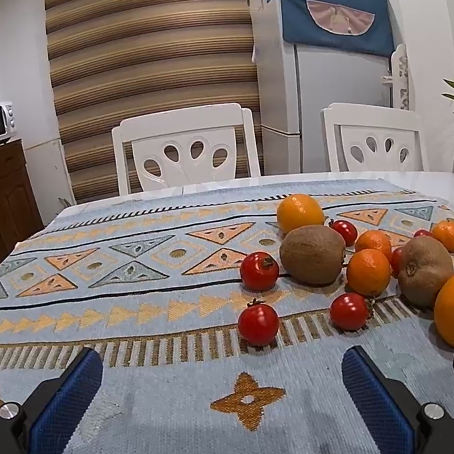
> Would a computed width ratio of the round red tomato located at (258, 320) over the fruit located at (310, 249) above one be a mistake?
yes
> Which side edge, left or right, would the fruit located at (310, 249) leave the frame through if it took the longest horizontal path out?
left
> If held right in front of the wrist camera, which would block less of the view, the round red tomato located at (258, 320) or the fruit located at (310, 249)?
the round red tomato
